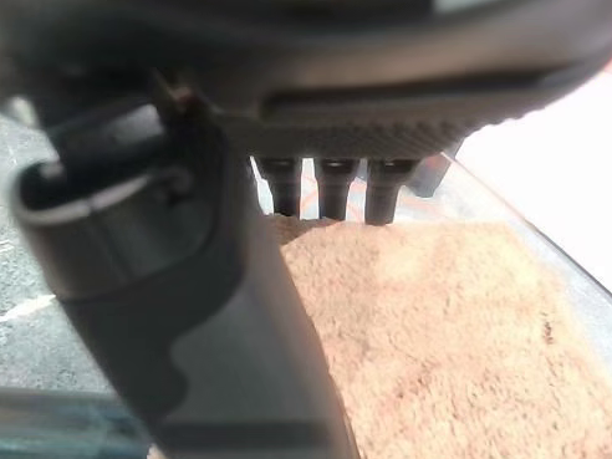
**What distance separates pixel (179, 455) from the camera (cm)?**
Around 6.4 cm.

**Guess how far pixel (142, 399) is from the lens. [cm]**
Around 5.6 cm.

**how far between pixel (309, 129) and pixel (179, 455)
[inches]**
Around 2.4 in.

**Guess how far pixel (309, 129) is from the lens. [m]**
Around 0.067 m.

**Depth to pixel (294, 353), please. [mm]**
Around 67 mm.

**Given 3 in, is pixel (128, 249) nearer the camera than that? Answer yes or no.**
Yes.

